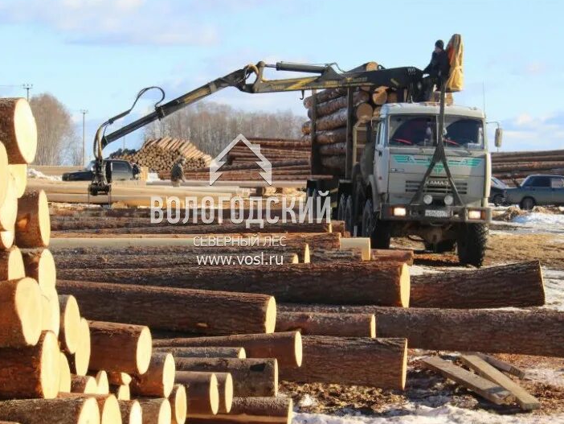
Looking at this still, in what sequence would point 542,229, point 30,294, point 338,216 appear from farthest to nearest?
point 542,229 → point 338,216 → point 30,294

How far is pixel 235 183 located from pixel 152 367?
190 ft

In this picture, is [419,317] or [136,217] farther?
[136,217]

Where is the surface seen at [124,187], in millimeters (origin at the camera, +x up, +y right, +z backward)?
(674, -4273, -51196)

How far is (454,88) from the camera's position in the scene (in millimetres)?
33656

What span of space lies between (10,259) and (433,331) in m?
7.91

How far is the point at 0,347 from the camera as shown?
9328 millimetres

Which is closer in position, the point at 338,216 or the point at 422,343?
the point at 422,343

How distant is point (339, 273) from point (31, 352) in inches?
331

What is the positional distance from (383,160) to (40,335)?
21.8 meters

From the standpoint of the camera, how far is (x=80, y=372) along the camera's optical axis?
1105 cm

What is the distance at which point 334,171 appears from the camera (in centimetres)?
4187

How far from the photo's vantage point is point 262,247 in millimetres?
20316

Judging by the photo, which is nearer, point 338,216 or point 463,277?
point 463,277

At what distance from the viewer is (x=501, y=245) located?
4137 centimetres

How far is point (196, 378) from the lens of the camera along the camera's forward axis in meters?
13.1

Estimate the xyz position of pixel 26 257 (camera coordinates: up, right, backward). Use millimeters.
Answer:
(-246, -1370, -10154)

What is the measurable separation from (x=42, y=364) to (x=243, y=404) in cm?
443

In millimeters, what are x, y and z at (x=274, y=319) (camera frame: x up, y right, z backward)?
(-897, -64, -15790)

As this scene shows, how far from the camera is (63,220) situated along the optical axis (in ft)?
95.0

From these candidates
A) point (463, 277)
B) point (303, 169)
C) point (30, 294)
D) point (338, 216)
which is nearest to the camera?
point (30, 294)

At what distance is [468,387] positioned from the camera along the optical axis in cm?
1598

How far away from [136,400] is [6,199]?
231cm
